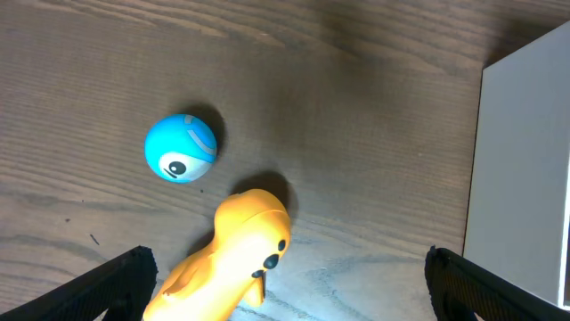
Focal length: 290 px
What move in the gripper's own frame would carry the fingertips to the yellow duck-like toy near (215, 279) in cm? Number only. Count left and down and forward as positive.
(+5.3, +9.9, +8.1)
The blue ball toy near (181, 146), left of the hand or right of it?
left
how far ahead along the gripper direction is the blue ball toy near (181, 146)
(in cm) Number only.
13.7
